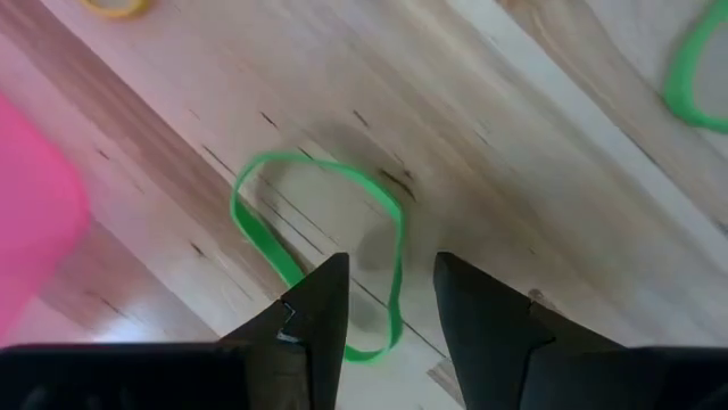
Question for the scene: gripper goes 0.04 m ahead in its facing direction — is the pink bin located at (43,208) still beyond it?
Nope.

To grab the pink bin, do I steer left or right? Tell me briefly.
Left, judging by the image.

